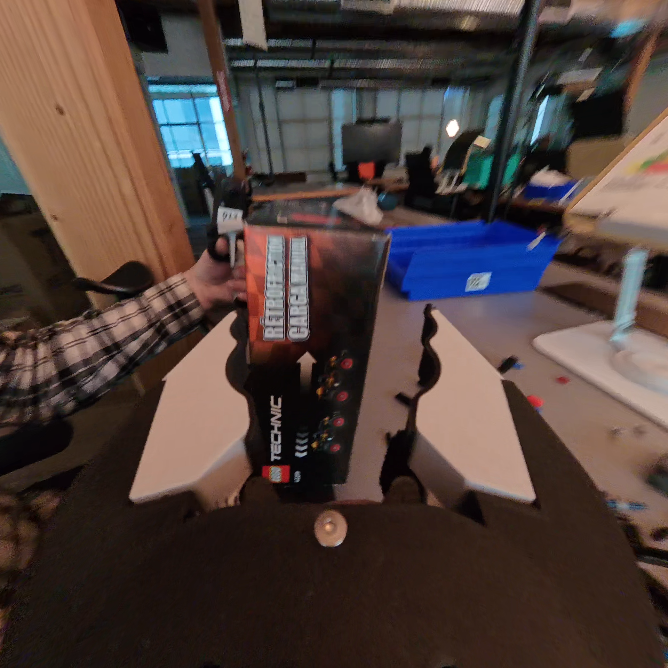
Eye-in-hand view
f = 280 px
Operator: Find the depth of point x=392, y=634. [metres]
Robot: around 0.039 metres
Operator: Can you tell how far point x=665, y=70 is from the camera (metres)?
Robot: around 4.989 metres
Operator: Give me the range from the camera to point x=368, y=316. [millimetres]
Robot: around 155 millimetres
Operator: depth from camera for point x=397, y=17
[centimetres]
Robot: around 373.1 centimetres
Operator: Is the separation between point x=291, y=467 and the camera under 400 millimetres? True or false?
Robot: true
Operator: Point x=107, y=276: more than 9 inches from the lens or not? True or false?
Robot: true
